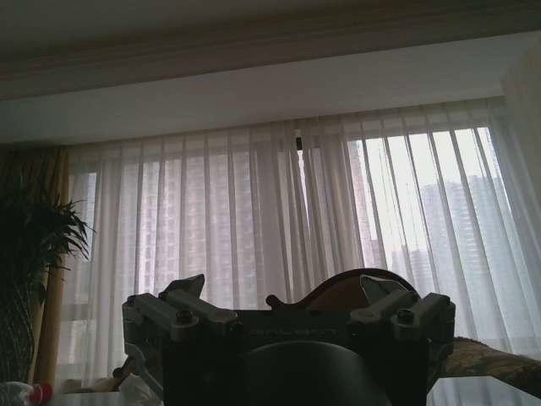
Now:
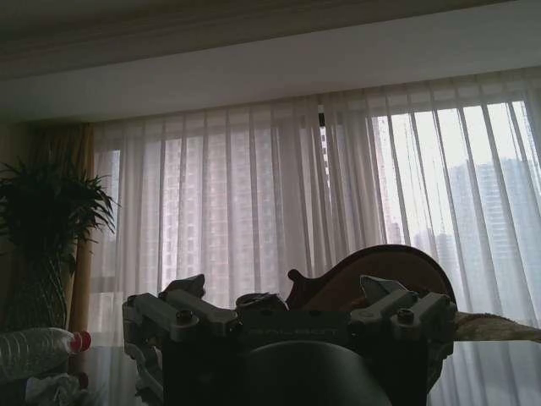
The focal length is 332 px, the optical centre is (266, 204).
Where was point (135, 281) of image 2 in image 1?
[110, 307]
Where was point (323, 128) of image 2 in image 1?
[300, 152]
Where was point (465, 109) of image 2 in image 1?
[434, 134]
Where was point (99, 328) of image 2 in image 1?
[70, 359]
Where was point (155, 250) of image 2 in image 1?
[132, 276]
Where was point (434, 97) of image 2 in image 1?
[406, 123]
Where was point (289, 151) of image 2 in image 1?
[267, 175]
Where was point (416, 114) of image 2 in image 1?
[389, 139]
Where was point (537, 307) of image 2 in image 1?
[508, 326]
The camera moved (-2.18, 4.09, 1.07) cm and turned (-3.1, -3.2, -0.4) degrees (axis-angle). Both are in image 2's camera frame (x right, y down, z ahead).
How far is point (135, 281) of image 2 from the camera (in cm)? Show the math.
Same point in image 1: (110, 307)
Lens distortion: small
Corrected for the turn = (110, 307) rotated by (3.1, 3.2, 0.4) degrees = (134, 284)
Disparity in y = 284 - 281 = 3 px, too small to triangulate
Estimated depth: about 259.8 cm
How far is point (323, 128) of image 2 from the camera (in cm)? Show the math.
Same point in image 1: (300, 152)
Lens distortion: small
Corrected for the turn = (300, 152) rotated by (3.1, 3.2, 0.4) degrees = (320, 133)
Disparity in y = 133 - 128 = 5 px, too small to triangulate
Estimated depth: about 266.5 cm
